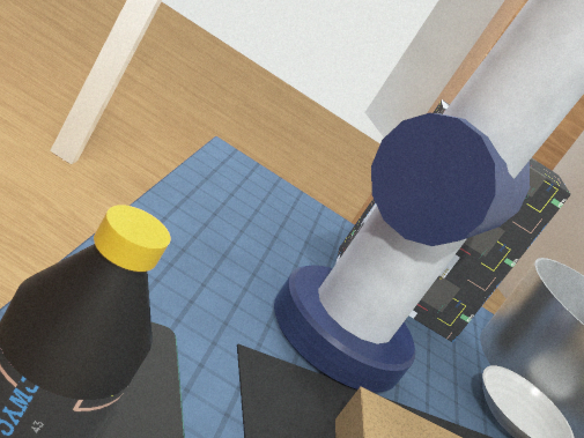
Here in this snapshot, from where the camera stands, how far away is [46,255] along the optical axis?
2.13 metres

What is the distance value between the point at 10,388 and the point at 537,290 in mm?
642

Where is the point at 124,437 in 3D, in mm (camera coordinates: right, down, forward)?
(-102, 134, 470)

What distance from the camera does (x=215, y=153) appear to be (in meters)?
0.94

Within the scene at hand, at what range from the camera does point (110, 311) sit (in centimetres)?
32.7

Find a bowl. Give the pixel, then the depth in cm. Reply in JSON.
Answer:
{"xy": [525, 411], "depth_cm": 79.5}

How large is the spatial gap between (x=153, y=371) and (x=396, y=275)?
22.3 cm

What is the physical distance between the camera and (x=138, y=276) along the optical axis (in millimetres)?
333

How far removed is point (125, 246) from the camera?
1.045ft

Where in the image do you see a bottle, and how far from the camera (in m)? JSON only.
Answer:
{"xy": [45, 383], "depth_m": 0.327}

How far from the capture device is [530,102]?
1.864ft

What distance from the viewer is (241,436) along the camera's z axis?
53.9cm

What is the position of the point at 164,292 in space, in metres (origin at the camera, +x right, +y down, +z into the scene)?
(-0.106, 0.062, 0.633)

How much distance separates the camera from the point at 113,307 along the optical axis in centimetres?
32.8

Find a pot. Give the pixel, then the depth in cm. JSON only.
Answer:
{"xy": [577, 355], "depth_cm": 78.8}
